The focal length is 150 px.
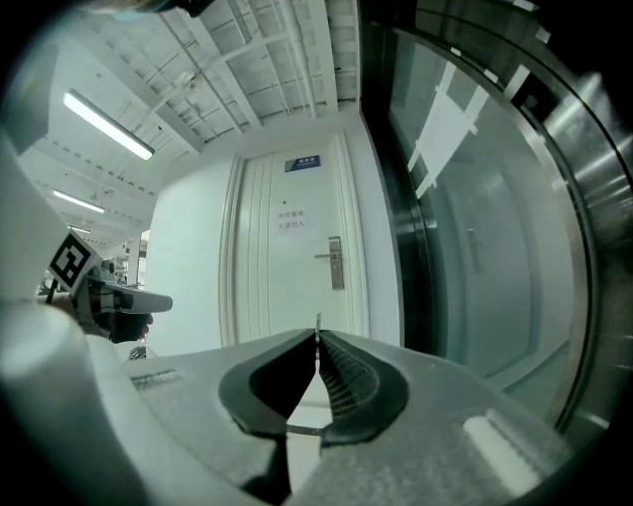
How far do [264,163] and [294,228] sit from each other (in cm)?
72.6

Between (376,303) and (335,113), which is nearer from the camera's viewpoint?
(376,303)

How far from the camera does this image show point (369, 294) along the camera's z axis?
0.805m

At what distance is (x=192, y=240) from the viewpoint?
1153 millimetres

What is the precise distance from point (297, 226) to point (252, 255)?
0.386 meters

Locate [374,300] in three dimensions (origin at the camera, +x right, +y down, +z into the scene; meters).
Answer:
(0.324, 0.264, 0.794)

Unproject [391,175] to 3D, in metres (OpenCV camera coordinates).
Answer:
(0.469, -0.483, 0.823)

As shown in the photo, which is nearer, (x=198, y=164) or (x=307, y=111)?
(x=307, y=111)

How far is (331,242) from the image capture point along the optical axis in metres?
0.935

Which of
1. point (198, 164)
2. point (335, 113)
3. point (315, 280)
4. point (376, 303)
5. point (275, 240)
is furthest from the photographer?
point (198, 164)

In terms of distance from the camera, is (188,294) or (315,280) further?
(188,294)

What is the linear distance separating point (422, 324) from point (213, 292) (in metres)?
1.366

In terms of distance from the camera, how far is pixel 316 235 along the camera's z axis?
3.187ft

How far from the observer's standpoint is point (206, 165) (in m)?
1.348

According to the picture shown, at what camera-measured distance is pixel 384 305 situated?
2.553 ft

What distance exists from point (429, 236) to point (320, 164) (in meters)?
0.911

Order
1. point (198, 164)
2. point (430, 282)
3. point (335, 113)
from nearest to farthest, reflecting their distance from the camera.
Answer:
point (430, 282), point (335, 113), point (198, 164)

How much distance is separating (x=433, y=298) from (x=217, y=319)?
4.433 ft

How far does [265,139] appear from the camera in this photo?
123.4 cm

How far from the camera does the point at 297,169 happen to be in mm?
1103

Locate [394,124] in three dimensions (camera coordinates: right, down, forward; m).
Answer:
(0.499, -0.823, 0.724)

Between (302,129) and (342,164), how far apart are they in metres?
0.626

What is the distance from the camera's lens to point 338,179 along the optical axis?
0.992 metres
